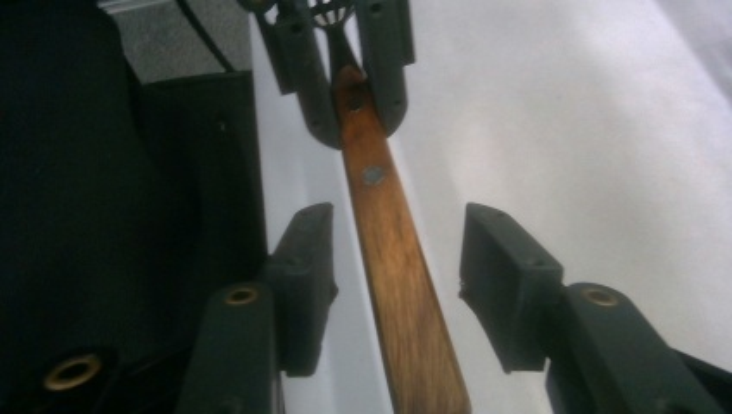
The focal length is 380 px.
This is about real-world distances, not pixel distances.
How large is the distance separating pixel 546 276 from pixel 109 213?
0.184 metres

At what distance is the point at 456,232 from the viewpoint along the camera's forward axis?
0.513 ft

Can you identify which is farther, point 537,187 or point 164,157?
point 164,157

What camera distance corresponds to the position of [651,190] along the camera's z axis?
0.518 ft

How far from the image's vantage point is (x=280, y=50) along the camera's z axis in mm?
98

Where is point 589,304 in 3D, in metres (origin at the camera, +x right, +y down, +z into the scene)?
(0.038, 0.016, 0.063)

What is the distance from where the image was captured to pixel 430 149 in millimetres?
171

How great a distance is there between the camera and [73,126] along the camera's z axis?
0.181m

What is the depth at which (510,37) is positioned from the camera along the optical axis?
0.626 feet

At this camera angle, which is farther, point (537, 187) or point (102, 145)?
point (102, 145)

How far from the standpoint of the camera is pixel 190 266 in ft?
0.593

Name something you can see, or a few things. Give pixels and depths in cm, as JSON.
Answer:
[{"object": "handle", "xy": [392, 250], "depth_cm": 9.1}]

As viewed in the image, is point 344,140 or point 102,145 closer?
point 344,140

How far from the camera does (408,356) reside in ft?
0.261

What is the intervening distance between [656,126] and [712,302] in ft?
0.254

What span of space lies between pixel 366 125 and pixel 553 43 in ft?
0.441

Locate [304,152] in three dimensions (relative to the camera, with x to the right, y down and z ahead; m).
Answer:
(-0.028, -0.025, 0.174)

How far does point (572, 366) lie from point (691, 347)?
117mm
